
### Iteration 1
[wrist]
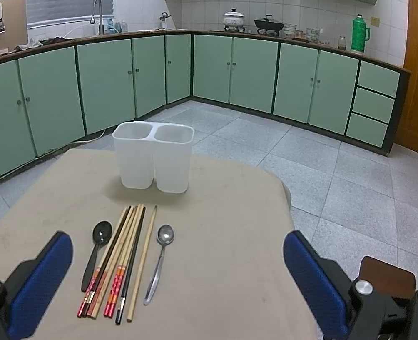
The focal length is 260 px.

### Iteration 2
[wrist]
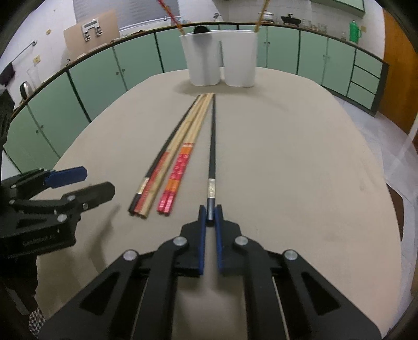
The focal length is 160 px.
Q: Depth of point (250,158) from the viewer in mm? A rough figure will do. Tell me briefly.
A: Estimated at 164 millimeters.
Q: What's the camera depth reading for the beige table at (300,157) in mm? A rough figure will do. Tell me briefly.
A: Maybe 158 millimeters.
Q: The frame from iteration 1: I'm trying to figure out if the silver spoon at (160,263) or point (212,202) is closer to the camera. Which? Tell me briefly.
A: That would be the silver spoon at (160,263).
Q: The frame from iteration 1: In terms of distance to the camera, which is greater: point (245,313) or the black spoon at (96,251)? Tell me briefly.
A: That's the black spoon at (96,251).
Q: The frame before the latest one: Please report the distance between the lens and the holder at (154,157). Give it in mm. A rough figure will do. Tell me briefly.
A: It's about 469 millimeters away.
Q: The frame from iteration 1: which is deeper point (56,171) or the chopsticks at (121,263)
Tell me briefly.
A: Point (56,171) is deeper.
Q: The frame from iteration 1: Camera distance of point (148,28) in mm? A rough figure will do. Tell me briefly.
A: Estimated at 2511 millimeters.
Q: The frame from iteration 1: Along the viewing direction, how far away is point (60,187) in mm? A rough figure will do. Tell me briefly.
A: Estimated at 492 millimeters.
